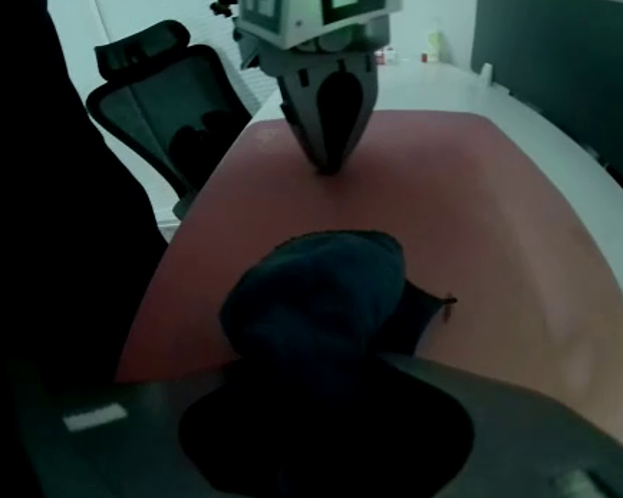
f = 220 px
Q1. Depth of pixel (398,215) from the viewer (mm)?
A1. 158mm.

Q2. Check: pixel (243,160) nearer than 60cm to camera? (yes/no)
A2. yes

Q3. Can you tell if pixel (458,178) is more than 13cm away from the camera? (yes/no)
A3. yes

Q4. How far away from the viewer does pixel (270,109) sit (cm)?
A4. It's roughly 40.2cm from the lens.

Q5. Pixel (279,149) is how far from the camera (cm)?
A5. Roughly 26.5cm from the viewpoint.

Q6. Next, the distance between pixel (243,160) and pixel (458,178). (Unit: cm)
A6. roughly 25.4cm

